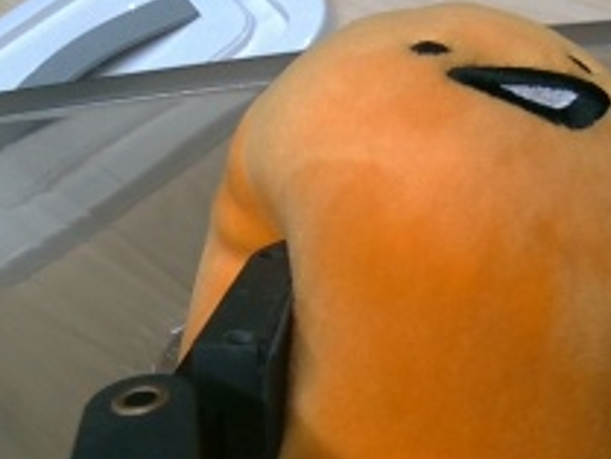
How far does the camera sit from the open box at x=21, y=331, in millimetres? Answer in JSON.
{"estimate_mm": 320}

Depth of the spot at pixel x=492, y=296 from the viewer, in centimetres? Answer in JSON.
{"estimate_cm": 7.4}

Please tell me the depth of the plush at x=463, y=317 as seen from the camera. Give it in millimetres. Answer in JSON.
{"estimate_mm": 74}

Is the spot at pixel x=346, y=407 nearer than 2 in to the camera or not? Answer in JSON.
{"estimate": false}

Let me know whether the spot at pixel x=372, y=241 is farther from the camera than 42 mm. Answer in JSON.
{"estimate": true}

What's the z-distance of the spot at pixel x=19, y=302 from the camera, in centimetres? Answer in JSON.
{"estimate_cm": 32.8}

